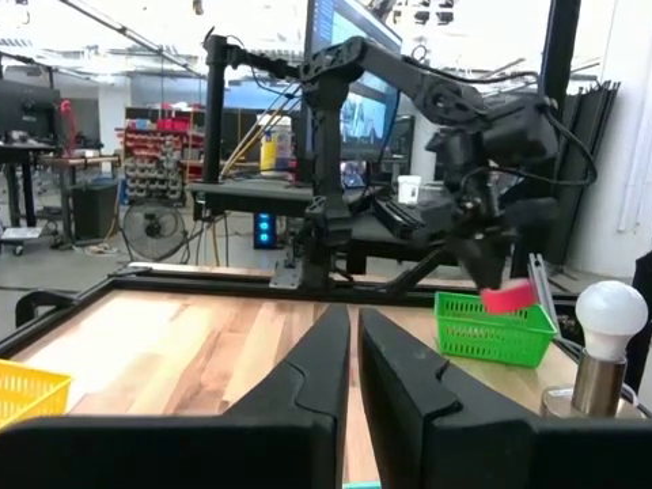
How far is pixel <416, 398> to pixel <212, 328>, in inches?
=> Approximately 26 inches.
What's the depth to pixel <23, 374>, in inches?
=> Approximately 16 inches.
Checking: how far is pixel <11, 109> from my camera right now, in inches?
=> The camera is 137 inches from pixel <11, 109>.
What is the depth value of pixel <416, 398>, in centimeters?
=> Looks like 6 centimeters.
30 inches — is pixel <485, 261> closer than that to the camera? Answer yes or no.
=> Yes
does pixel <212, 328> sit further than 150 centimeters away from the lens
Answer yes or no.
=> No
